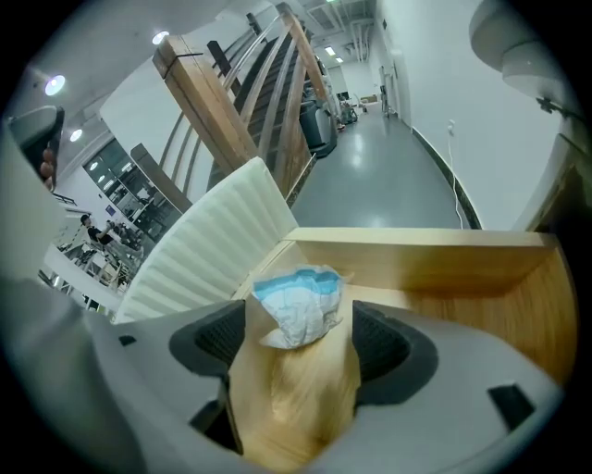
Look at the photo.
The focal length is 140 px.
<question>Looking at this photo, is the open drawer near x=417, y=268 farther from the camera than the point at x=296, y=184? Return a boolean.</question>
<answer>False</answer>
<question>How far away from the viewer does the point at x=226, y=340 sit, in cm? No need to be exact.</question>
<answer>6 centimetres or so.</answer>
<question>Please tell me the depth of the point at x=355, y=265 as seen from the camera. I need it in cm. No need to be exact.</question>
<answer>Close to 12 centimetres.</answer>
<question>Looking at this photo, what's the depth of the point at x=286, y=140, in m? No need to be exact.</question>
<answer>Maybe 1.08 metres.</answer>
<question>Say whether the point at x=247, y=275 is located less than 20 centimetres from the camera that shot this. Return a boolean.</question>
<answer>True</answer>
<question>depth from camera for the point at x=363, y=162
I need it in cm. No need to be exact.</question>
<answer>The camera is 127 centimetres from the point at x=363, y=162.</answer>
